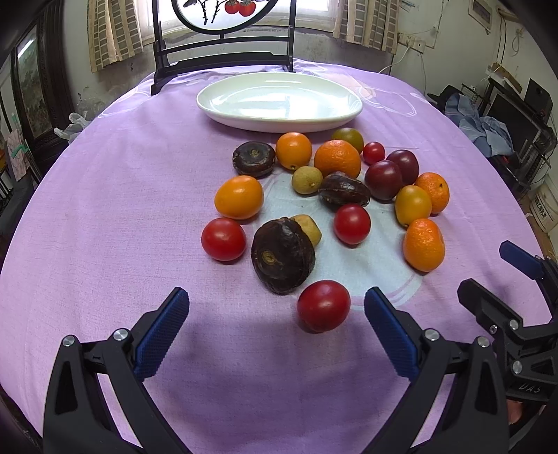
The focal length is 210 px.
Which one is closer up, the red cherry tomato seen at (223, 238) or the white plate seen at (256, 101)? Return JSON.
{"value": "red cherry tomato"}

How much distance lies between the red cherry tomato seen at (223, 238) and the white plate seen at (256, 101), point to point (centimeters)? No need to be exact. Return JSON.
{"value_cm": 28}

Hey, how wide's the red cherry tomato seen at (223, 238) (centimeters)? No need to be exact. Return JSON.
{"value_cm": 3}

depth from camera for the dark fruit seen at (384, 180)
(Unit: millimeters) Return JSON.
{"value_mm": 175}

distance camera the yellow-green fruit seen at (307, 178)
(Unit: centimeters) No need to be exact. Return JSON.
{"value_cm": 18}

